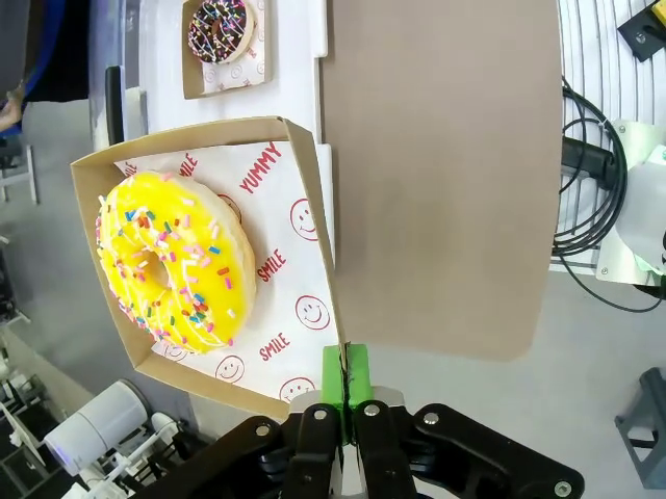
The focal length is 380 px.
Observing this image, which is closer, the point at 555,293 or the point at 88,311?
the point at 555,293

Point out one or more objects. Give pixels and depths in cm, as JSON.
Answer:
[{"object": "brown cardboard tray", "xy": [188, 141], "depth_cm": 15.0}]

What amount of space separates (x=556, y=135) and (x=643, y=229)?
201 mm

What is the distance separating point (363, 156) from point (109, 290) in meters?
0.31

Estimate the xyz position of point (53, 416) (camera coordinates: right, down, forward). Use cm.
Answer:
(-418.3, 244.6, 417.3)

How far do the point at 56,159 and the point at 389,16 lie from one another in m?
2.79

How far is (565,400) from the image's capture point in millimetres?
1269

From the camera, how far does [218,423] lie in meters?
2.25

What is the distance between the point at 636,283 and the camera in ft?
1.44

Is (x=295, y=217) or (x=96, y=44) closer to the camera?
(x=295, y=217)

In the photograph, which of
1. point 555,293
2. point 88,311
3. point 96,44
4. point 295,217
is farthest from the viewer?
point 88,311

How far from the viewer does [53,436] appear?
6.149ft

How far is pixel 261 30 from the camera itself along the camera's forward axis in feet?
1.32

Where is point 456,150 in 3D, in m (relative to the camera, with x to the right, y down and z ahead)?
(0.134, -0.111, 0.379)

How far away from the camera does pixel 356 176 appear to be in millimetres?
429

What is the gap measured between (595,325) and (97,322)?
3.15 metres

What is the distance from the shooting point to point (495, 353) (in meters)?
0.43

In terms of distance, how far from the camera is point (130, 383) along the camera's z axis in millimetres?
2592
